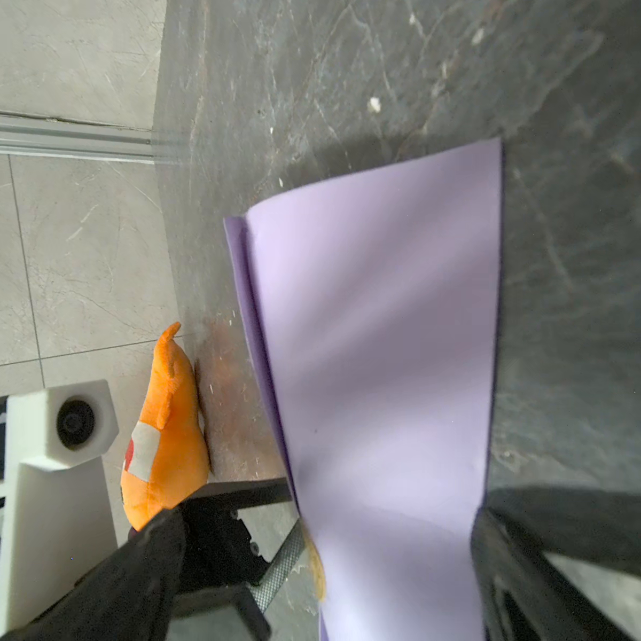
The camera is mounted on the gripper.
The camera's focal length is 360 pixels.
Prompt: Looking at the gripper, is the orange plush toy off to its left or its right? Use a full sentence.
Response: In the photo, the orange plush toy is found to the left of the gripper.

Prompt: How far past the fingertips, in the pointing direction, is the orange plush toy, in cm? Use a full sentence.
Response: The gripper's remaining advance to be level with the orange plush toy is 21.6 cm.

